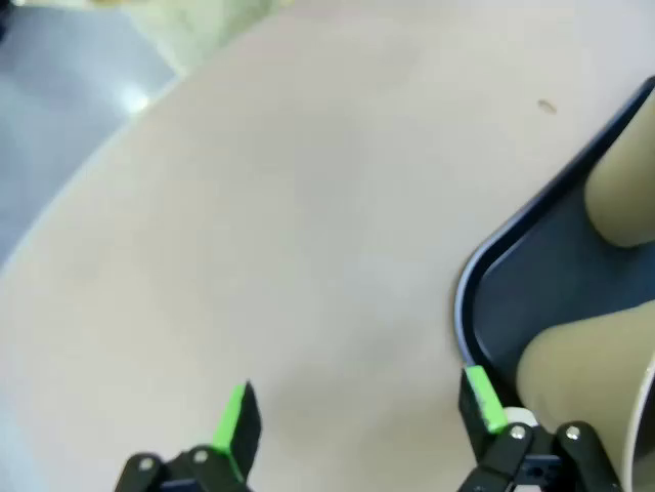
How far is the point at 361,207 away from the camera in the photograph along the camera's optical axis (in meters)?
0.249

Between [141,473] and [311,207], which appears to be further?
[311,207]

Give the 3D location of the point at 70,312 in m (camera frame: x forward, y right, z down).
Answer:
(0.287, -0.241, 0.056)

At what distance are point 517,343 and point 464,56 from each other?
0.218 meters

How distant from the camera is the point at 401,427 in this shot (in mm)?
218

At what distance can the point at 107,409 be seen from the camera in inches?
10.31

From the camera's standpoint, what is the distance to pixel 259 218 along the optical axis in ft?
0.862

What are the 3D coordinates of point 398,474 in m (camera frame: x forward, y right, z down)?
(0.212, 0.047, 0.146)

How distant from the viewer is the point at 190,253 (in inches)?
10.60

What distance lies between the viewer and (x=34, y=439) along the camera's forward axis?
276 mm

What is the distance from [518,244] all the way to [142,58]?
0.585 metres

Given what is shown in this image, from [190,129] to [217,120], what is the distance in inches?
1.02

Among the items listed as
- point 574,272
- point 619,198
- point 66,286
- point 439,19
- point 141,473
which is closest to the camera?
point 141,473

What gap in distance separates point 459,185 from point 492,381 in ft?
0.431

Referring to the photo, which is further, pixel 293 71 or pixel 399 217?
pixel 293 71

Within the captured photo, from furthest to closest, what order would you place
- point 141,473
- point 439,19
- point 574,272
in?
point 439,19 > point 574,272 > point 141,473

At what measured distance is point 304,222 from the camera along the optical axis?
0.838 ft

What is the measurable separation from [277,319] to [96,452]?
0.224 meters

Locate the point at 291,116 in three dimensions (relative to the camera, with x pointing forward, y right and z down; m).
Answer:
(0.273, -0.028, -0.104)

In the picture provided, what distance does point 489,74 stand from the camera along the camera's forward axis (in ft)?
0.813

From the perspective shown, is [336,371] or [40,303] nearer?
[336,371]

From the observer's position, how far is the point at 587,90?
0.750 ft

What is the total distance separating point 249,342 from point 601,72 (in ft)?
1.182
